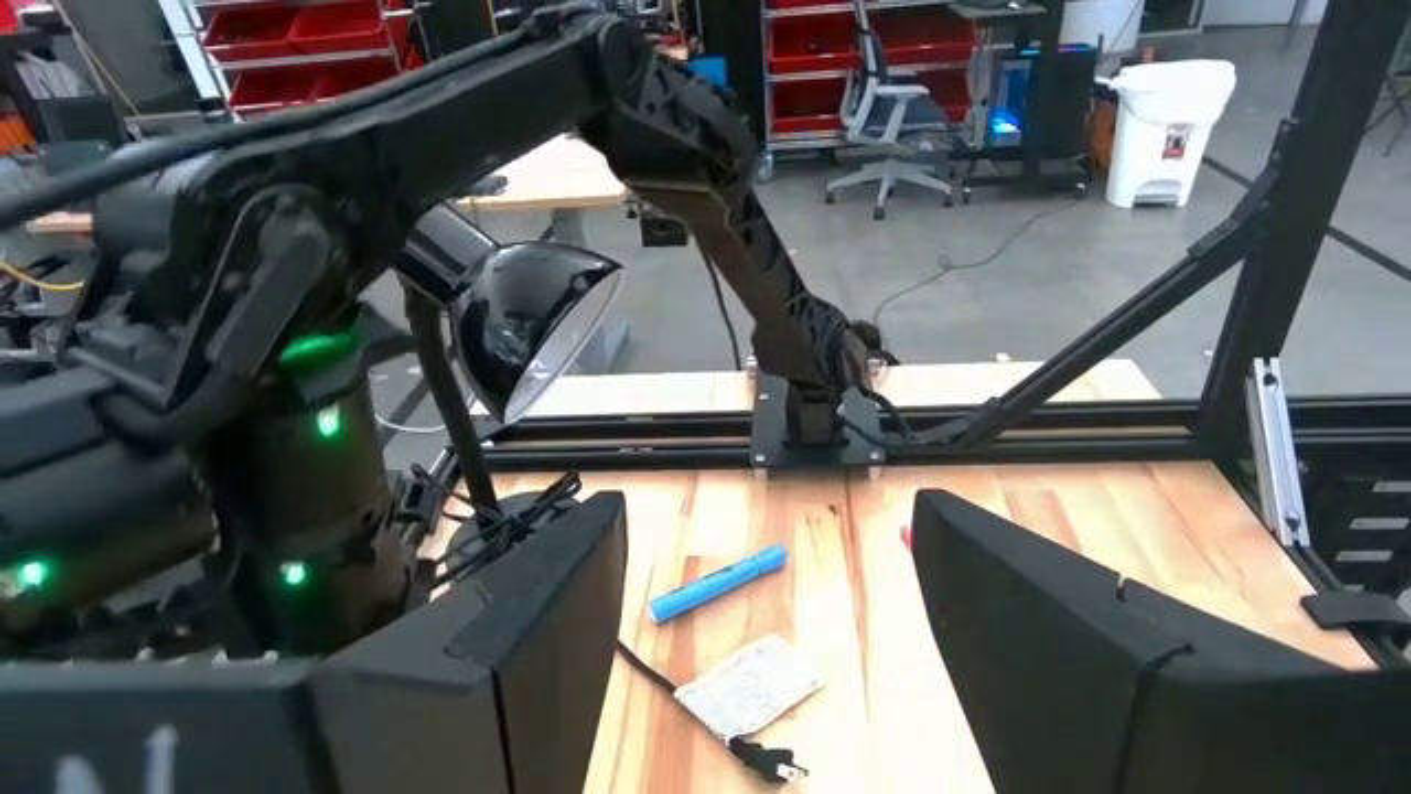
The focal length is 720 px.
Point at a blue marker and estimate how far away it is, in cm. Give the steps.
Position in the image: (717, 583)
Edges: (652, 613), (785, 554)
Size in the image = √((785 - 652)² + (613 - 554)²) = 145 px
Real size ≈ 11.7 cm
Depth = focal length · real size / size in the image = 720 · 11.7 / 145 = 58.1 cm
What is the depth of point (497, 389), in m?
0.437
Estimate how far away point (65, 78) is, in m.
2.086
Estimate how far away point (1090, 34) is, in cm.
352.2
